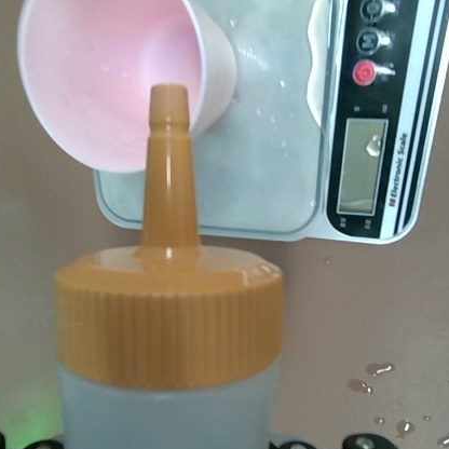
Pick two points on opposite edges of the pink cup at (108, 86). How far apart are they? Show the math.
True span ≈ 9.5 cm
Endpoints: (23, 86), (234, 86)
Apparent span = 234 − 23 = 211 px
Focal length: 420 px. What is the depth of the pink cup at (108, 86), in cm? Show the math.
Distance from the camera = focal length × true span / apparent span = 420 × 9.5 / 211 = 18.9 cm
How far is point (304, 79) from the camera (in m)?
0.212
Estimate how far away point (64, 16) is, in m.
0.162
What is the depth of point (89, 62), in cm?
18.8
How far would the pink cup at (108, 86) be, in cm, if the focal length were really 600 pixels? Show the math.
Distance from the camera = focal length × true span / apparent span = 600 × 9.5 / 211 = 27.0 cm
